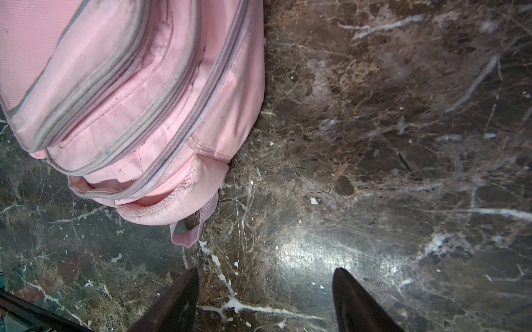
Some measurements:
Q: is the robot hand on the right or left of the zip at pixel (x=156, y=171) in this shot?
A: right
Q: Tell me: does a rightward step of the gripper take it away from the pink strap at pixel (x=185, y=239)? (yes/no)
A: yes
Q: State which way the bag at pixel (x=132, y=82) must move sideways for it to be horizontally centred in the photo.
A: right
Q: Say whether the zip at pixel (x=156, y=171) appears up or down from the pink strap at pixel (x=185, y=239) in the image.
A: up
